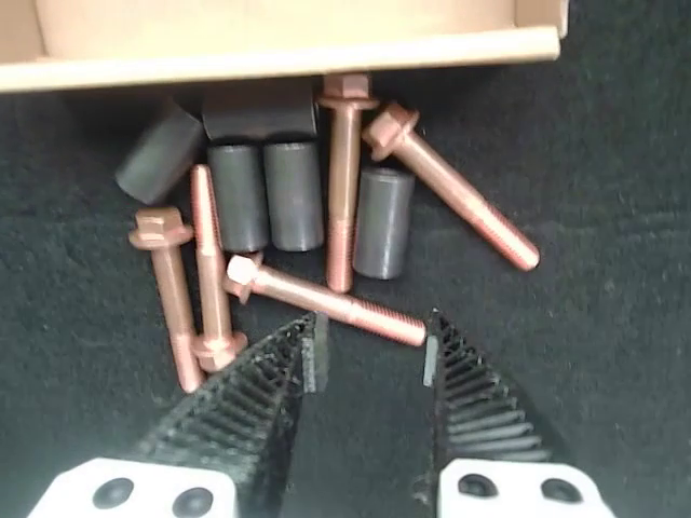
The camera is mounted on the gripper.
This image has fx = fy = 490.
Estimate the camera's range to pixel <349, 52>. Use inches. roughly 4.8in
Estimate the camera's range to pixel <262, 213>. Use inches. roughly 6.7in
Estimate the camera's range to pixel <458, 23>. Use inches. roughly 6.0in
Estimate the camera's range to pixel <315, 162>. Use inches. roughly 6.4in
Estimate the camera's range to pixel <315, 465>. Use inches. roughly 8.5in
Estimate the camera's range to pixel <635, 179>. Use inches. roughly 6.6in
